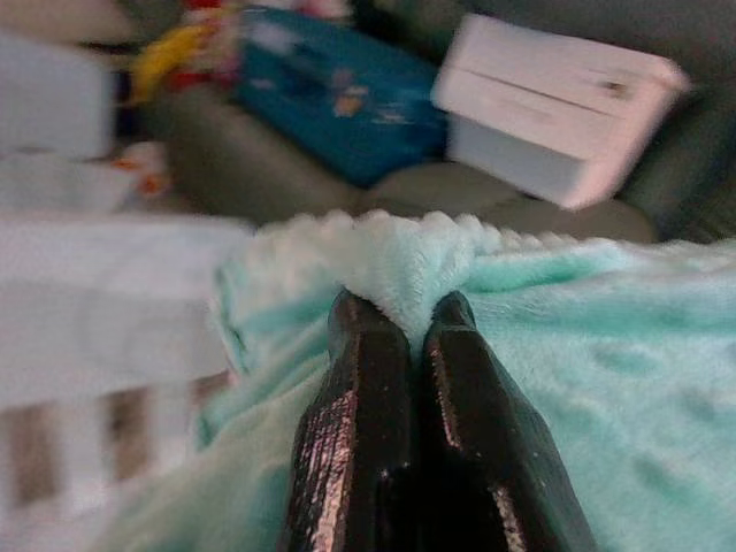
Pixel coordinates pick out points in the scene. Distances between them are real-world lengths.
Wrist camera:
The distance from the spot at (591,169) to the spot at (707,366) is 846 mm.
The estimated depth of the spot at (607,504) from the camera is 82 mm.
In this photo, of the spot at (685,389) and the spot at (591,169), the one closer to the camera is the spot at (685,389).
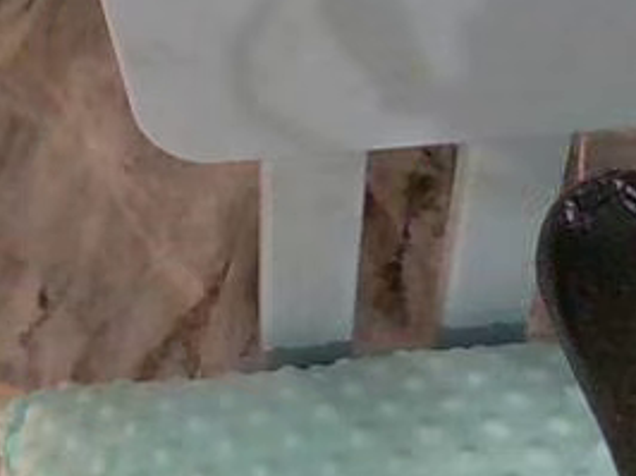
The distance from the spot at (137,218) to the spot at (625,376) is 862 mm.
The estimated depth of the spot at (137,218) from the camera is 931 mm.
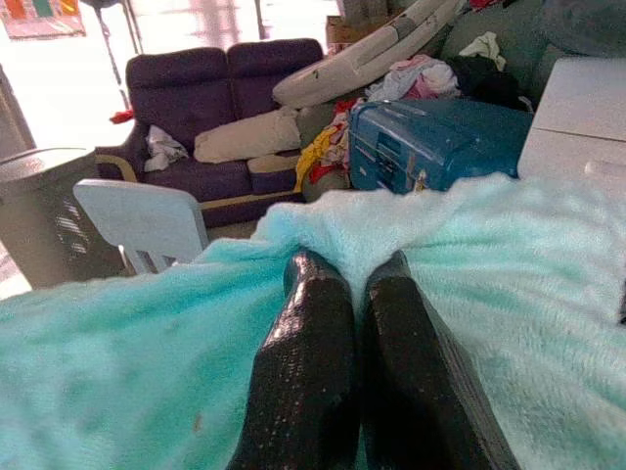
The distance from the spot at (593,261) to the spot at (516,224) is 25 mm.
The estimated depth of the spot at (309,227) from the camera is 99 mm.
